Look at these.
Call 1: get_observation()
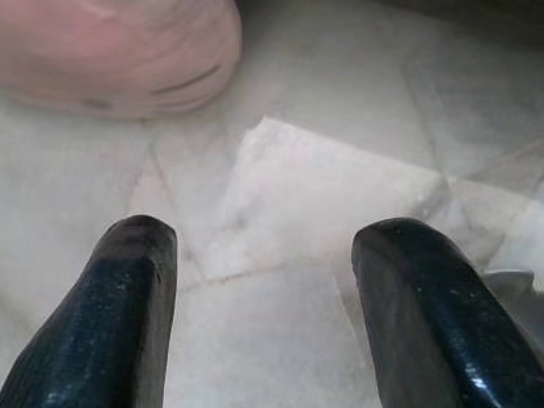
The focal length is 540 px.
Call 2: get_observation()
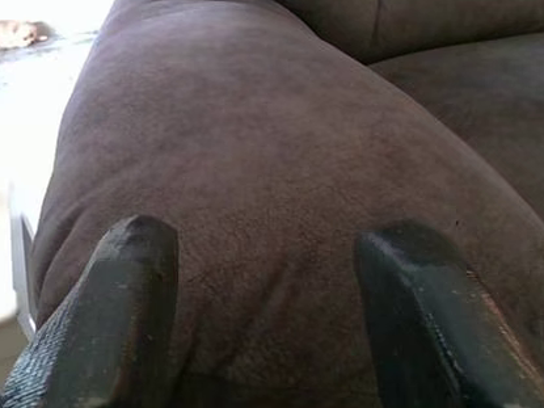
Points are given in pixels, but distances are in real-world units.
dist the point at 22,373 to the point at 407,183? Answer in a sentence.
It comes to 0.192 m.

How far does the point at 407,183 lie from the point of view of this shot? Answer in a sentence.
I'd estimate 0.228 m.

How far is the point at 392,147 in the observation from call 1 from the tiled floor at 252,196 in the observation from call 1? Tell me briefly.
About 0.182 m apart.

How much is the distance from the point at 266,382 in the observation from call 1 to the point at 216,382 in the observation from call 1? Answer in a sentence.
It's about 0.062 m.

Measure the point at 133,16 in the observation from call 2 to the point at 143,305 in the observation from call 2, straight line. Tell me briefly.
Close to 0.485 m.

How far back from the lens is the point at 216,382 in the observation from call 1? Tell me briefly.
0.653 m from the camera.

